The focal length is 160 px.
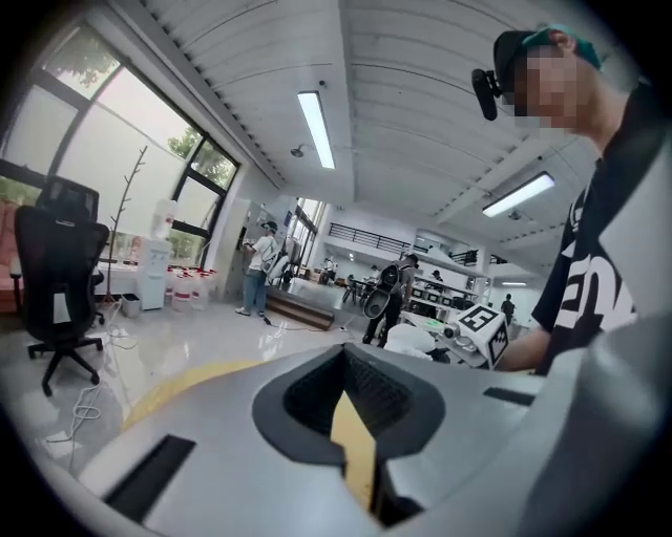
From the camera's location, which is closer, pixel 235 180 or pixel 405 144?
pixel 405 144

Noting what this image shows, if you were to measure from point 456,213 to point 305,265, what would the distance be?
427.9cm

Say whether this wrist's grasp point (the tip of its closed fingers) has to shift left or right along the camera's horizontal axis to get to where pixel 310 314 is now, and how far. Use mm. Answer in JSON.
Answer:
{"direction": "left", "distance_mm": 586}

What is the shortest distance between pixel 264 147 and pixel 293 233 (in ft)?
8.539

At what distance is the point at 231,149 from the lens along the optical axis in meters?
2.071

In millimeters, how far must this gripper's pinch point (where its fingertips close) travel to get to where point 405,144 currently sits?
2421

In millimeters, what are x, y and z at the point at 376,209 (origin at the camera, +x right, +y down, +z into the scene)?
(858, -1330, 3485)

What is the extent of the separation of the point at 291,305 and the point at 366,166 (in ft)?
9.802

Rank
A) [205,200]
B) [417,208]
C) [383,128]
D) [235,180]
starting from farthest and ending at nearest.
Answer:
[417,208] → [235,180] → [205,200] → [383,128]

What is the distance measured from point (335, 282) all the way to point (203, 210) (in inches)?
160.09

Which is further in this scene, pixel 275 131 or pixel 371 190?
pixel 371 190

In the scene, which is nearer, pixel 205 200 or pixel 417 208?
pixel 205 200

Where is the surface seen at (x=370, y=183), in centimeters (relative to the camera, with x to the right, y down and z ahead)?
(59.9, -163.0, 283.8)

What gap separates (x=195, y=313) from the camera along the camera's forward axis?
166.7 centimetres

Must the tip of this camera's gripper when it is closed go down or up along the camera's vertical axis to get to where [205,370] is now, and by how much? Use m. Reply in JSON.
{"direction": "down", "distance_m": 0.229}

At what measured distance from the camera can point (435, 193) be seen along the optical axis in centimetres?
243.4

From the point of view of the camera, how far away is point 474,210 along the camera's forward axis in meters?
2.334

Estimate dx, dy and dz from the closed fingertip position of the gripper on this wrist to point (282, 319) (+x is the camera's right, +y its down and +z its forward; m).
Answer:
(-1.015, 0.895, 2.557)

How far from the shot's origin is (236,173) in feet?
8.305

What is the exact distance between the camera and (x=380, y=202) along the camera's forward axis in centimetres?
346.1

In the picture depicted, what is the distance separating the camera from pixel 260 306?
2.415 meters

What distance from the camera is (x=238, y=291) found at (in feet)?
8.818

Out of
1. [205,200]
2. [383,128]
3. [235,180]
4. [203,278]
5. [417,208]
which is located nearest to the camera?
[383,128]

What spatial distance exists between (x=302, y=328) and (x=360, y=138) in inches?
120.59

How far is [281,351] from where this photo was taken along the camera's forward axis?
171.2 cm

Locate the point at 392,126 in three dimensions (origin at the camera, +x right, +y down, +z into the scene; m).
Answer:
(0.629, -1.674, 1.463)

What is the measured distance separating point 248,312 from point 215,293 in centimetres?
76.9
